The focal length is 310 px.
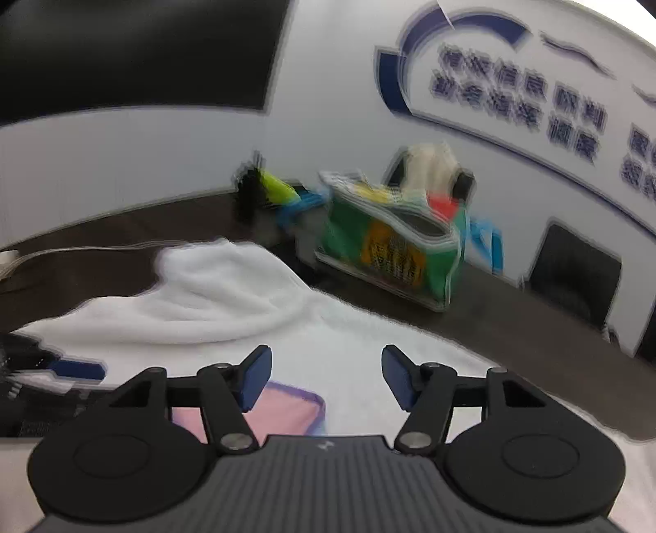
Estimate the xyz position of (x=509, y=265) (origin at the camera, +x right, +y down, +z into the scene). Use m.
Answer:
(1.424, -0.099, 2.098)

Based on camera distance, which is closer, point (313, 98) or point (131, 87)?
point (131, 87)

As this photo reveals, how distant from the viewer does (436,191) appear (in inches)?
60.00

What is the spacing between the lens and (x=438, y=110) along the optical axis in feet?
6.680

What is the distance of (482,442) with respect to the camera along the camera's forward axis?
5.0cm

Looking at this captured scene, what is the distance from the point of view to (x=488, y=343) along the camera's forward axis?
47.4 centimetres

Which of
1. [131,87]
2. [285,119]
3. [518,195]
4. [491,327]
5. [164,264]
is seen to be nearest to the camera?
[164,264]

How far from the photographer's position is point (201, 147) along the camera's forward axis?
192.0 centimetres

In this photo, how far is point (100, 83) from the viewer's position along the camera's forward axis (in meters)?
1.088

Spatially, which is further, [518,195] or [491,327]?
[518,195]

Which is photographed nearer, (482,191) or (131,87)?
(131,87)

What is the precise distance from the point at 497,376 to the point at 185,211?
2.313 feet

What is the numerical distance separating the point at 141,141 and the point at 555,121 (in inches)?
112.72

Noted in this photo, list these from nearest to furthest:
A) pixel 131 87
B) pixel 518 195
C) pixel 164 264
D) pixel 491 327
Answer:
pixel 164 264, pixel 491 327, pixel 131 87, pixel 518 195

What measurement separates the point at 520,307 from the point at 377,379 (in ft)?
1.632

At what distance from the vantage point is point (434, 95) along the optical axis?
2.009 m

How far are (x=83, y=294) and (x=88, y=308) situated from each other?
75 mm

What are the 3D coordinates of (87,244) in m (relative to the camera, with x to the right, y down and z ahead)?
(-0.450, -0.062, 0.440)

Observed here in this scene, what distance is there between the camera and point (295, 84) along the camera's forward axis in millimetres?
2264

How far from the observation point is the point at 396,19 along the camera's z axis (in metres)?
1.883

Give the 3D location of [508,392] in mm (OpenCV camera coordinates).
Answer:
(53, 34, 74)

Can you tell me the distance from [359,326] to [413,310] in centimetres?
13.3

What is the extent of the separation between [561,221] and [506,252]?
1.736 feet
